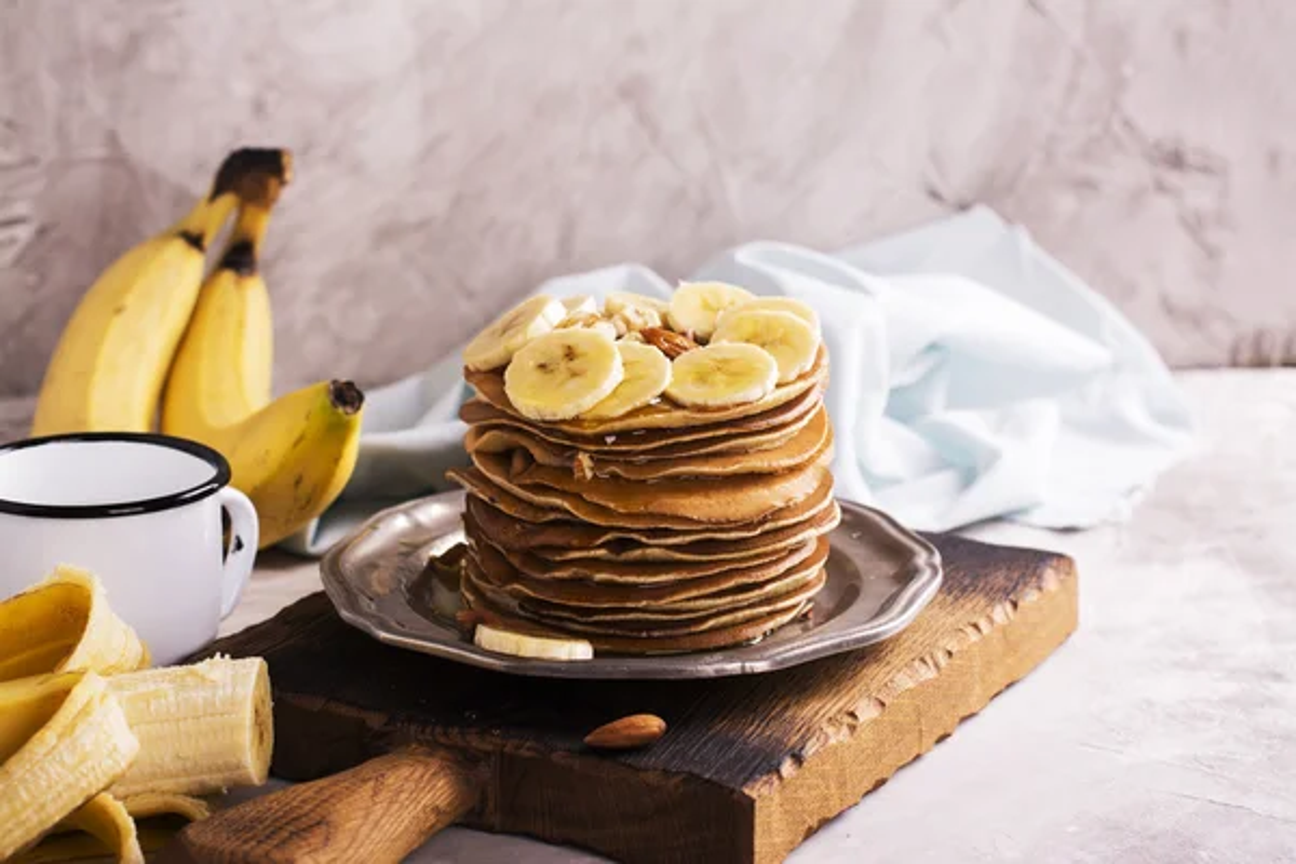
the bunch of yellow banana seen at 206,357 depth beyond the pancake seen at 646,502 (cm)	19.7
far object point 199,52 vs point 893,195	point 893,195
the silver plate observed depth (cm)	77.5
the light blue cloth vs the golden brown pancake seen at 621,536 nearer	golden brown pancake
